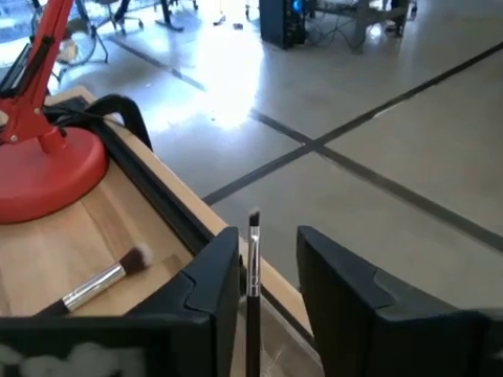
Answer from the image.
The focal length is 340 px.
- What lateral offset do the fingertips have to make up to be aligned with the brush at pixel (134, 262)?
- 9.3 centimeters to the left
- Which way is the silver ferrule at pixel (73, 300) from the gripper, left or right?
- left
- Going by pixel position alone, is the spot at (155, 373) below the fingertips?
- yes
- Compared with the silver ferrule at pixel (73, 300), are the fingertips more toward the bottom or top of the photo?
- top
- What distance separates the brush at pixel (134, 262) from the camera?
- 26.4 centimeters
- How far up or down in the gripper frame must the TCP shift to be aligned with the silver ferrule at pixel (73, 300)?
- 10.9 centimeters down
